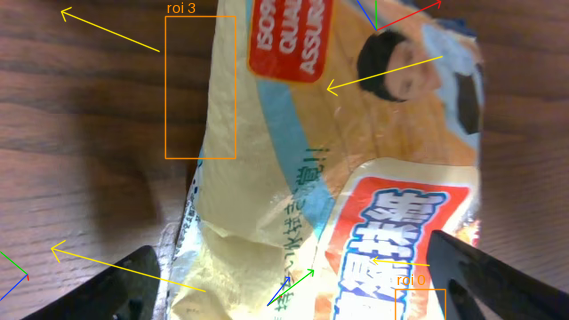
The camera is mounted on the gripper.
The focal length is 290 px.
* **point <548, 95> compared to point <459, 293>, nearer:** point <459, 293>
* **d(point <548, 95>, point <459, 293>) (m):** 0.150
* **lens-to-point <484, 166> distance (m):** 0.158
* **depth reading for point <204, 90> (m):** 0.113
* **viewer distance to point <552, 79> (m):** 0.163
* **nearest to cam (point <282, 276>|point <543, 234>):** point <282, 276>
